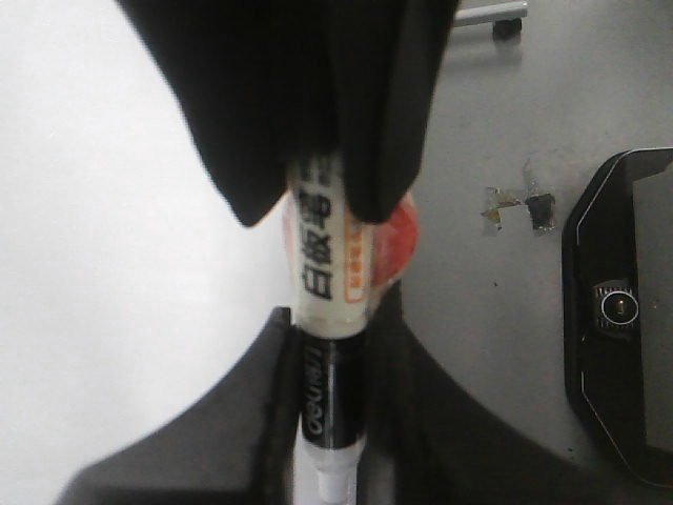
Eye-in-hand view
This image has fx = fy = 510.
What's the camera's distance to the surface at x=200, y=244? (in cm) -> 31.9
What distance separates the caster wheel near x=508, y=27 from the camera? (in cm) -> 106.0
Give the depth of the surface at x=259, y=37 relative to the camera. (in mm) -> 69
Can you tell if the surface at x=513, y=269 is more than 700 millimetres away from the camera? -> Yes.
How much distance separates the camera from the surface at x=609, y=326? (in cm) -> 81.1
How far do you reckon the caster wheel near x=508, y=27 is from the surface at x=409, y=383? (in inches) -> 44.1
